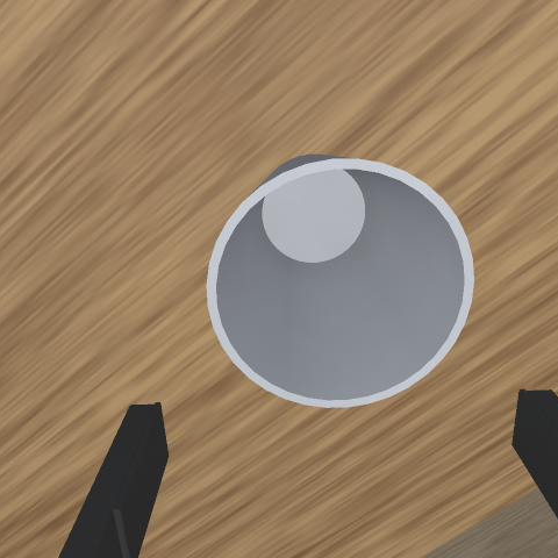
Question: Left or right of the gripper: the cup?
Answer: Pretty sure it's right.

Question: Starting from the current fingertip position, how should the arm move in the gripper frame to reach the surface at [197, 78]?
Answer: Head 2.2 inches to the left, 3.2 inches up and 6.1 inches forward.

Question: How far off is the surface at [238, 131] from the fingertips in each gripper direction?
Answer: Move the gripper 1.4 inches to the left, 2.2 inches up and 6.1 inches forward.

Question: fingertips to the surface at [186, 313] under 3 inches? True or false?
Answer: false

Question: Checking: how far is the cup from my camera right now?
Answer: Roughly 9.9 inches.

